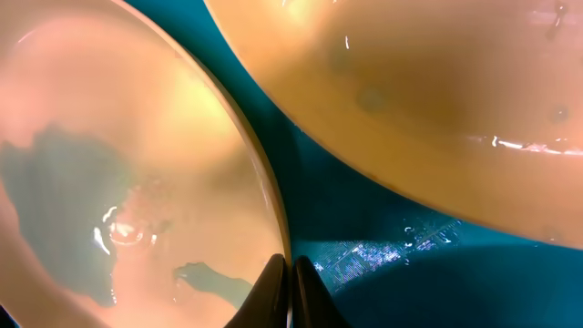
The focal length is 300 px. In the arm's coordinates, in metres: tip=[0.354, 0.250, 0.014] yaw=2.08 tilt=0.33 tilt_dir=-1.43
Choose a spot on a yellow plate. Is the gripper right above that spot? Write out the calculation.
Yellow plate: pixel (144, 228)
Where the gripper would land: (302, 243)
Error right in the image ≈ -0.074 m
Error up in the image ≈ -0.008 m, after correcting for the viewing angle (in raw pixels, the point is above the landing spot)
Image right, in the arm's axes = (cos(yaw), sin(yaw)) = (cos(2.08), sin(2.08)) = (-0.487, 0.873)
Image up, in the arm's axes = (-sin(yaw), cos(yaw)) = (-0.873, -0.487)
Move = error right * image right + error up * image up = -0.074 * (-0.487, 0.873) + (-0.008) * (-0.873, -0.487) = (0.043, -0.061) m
Target = tip + move = (0.354, 0.250) + (0.043, -0.061) = (0.397, 0.189) m
Distance to move = sqrt(0.043^2 + (-0.061)^2) = 0.075 m
Lined up (within 0.02 m)? 0.075 >= 0.02, so no
